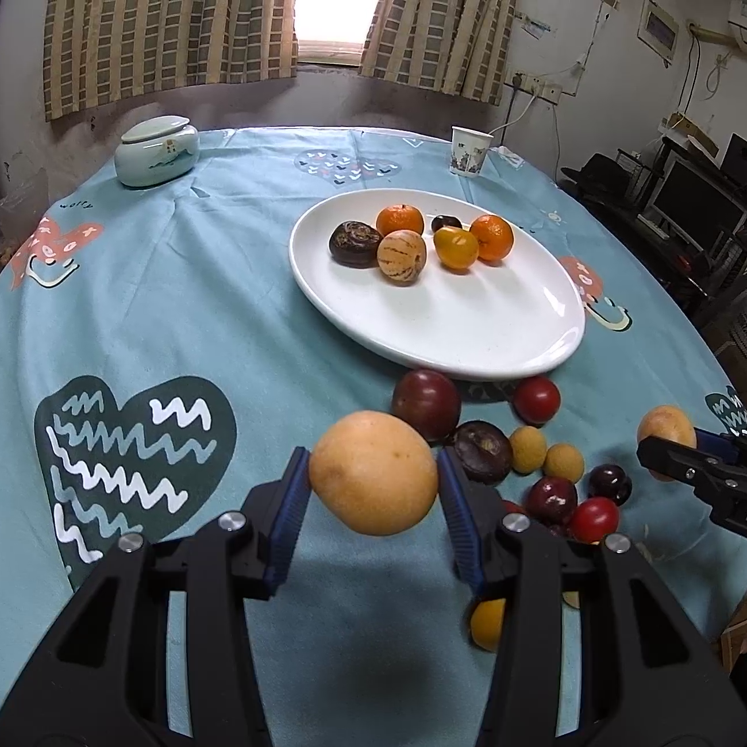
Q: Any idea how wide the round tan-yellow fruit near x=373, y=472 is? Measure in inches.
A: 1.7 inches wide.
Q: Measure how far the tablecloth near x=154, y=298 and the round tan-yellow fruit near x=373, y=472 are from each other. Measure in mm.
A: approx 241 millimetres
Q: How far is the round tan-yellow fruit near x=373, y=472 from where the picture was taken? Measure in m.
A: I'd say 0.102 metres.
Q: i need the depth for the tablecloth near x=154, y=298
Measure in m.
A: 0.243 metres or so.
